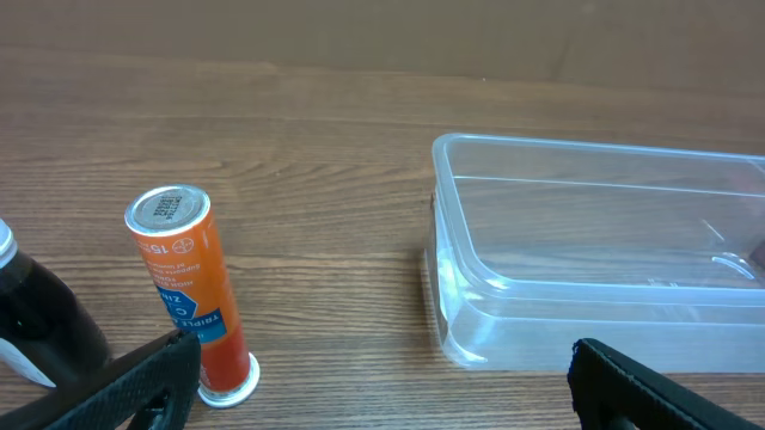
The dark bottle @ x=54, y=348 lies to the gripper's left.
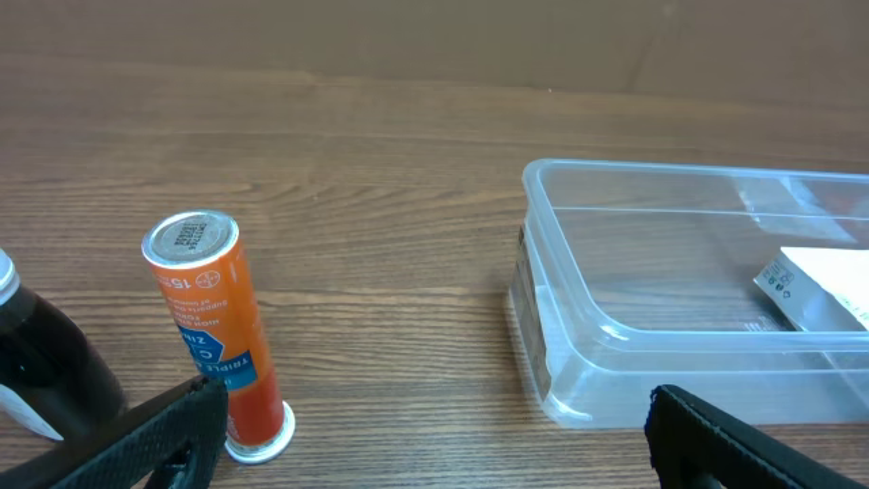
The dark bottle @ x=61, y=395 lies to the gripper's left.
